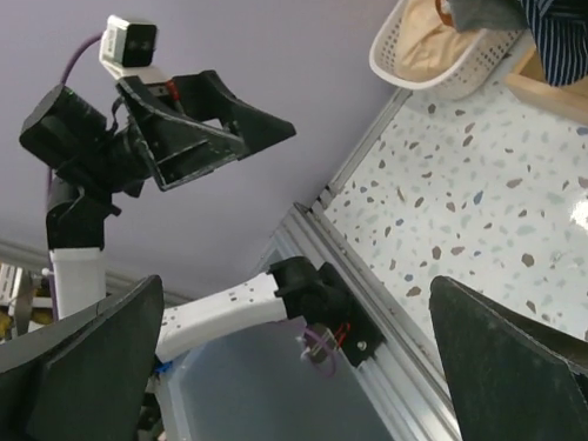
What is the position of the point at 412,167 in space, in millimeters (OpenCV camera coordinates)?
(200, -90, 783)

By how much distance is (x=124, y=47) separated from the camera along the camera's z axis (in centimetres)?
41.8

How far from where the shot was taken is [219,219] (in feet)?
3.137

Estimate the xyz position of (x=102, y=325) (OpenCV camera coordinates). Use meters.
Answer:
(-0.040, 0.022, 0.098)

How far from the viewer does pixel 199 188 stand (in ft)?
2.968

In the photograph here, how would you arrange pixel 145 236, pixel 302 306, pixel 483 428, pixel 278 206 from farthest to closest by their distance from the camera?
pixel 278 206 > pixel 145 236 > pixel 302 306 > pixel 483 428

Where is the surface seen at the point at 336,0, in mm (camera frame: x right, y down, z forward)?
(75, -385, 808)

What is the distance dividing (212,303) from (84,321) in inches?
22.99

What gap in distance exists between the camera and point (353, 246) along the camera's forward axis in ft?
2.699

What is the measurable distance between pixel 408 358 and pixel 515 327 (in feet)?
1.956

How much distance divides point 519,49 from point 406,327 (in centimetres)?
45.5

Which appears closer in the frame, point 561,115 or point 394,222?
point 561,115

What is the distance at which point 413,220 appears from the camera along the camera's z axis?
0.739m

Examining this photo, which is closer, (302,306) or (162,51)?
(302,306)

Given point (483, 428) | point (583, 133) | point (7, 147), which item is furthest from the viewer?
point (7, 147)

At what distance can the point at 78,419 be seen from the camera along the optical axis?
8.7 cm

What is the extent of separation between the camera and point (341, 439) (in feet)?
2.248

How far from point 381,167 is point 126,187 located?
0.483 metres

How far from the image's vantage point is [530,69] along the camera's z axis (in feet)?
2.041

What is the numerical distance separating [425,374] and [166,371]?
756 millimetres

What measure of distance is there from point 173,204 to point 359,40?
469mm

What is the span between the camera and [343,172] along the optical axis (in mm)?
929

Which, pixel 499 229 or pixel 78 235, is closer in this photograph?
pixel 78 235
